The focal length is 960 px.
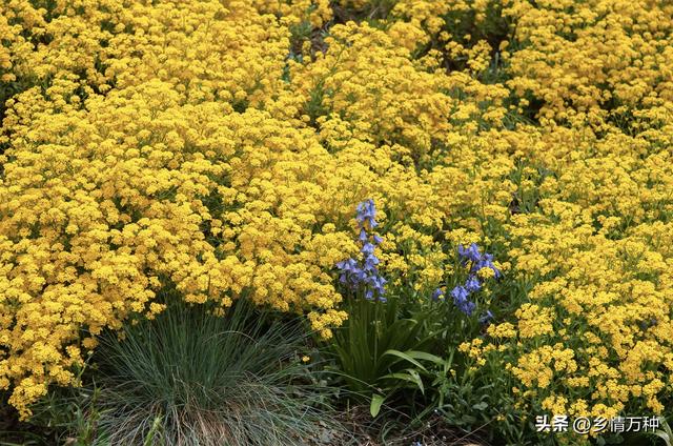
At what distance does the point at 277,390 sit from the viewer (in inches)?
204

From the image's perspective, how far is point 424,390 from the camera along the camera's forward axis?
17.7ft

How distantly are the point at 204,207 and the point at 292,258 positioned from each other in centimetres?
58

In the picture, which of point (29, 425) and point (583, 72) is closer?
point (29, 425)

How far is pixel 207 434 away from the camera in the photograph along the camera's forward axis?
4887 mm

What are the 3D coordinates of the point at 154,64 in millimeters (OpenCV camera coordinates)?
(-1291, -1119, 6805)

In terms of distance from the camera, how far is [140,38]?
704 centimetres

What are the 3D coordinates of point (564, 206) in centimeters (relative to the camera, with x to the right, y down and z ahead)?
(147, -11, 623)

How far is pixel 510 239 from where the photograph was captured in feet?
20.4

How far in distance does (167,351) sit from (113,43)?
2.88 metres

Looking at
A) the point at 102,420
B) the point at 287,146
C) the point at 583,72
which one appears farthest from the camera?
the point at 583,72

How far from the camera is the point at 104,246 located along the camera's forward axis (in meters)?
4.98

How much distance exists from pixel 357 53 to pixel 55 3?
2.41 metres

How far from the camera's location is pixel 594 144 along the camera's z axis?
7520 mm

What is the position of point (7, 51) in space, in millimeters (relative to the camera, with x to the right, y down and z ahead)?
(-2314, -1211, 6773)

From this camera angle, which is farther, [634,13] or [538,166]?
[634,13]

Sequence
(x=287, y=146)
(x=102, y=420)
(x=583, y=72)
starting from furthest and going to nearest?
(x=583, y=72), (x=287, y=146), (x=102, y=420)

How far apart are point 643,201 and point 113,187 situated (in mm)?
3563

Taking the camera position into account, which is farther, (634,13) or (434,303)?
(634,13)

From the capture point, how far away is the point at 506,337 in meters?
5.49

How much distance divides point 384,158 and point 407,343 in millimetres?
1552

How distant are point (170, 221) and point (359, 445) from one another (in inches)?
63.0

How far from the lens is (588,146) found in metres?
7.43
